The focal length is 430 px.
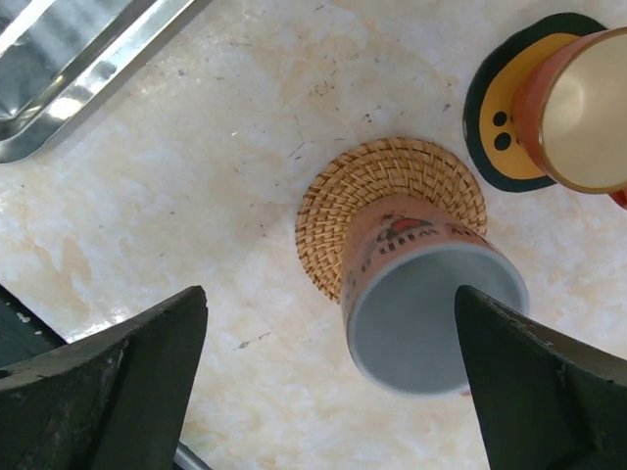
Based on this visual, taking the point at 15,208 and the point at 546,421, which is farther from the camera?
the point at 15,208

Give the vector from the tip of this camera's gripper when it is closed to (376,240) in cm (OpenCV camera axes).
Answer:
(1.8, -1.9, 1.2)

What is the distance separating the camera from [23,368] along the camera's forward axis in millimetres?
83

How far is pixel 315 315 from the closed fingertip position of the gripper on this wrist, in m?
0.12

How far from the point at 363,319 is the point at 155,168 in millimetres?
141

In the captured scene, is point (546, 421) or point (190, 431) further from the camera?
point (190, 431)

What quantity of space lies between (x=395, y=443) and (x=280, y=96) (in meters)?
0.25

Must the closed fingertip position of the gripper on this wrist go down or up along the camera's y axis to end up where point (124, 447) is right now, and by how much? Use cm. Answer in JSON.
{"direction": "down", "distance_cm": 2.4}

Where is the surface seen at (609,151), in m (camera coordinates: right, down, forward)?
(0.125, -0.036, 0.170)

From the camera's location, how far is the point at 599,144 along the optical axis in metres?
0.17

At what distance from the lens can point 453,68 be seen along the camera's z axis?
0.681 feet

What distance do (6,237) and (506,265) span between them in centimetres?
25.2

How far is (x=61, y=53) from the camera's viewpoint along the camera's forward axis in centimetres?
20.2

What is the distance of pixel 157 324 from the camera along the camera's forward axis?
11.0 centimetres

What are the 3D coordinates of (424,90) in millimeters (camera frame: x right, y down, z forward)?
(57, -73, 212)

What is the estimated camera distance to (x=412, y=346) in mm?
157

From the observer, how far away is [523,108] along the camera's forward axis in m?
0.18

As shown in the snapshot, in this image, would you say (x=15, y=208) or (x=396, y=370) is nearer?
(x=396, y=370)

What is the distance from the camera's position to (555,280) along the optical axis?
255mm

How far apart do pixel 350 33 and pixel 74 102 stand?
13.3 centimetres

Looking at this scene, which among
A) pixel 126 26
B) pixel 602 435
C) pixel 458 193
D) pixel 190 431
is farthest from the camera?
pixel 190 431

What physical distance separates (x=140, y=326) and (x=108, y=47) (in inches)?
5.99

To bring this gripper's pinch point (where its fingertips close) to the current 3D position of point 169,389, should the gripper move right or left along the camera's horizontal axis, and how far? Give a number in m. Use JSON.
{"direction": "left", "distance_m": 0.045}

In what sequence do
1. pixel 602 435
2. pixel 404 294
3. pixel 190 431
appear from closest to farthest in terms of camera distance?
pixel 602 435, pixel 404 294, pixel 190 431

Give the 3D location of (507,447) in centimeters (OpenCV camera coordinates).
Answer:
(4.8, 5.3, 10.1)

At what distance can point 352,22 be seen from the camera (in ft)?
0.66

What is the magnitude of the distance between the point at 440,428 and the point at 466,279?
19.7 centimetres
